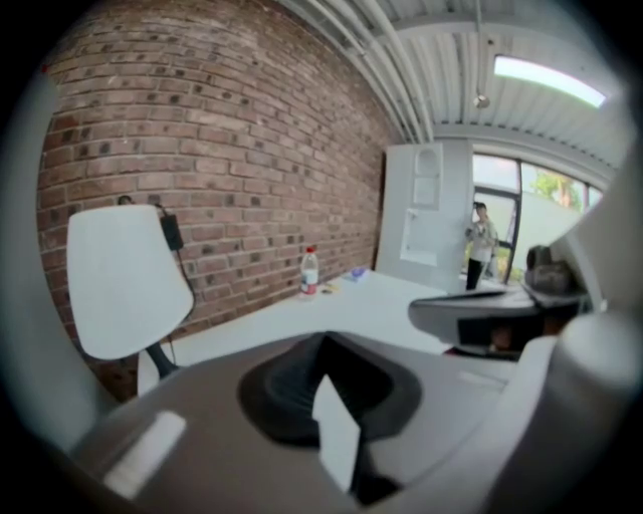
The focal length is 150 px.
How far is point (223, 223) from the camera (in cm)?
48.3
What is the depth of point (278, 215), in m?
0.656
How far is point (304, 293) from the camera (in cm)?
59.1
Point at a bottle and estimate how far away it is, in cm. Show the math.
Location: (308, 263)
Endpoints: (309, 247), (309, 296)
Size in pixels = 296 - 247 = 49 px
Physical size ~ 19.5 cm
Distance = focal length * physical size / size in pixels = 150 * 19.5 / 49 = 59.7 cm
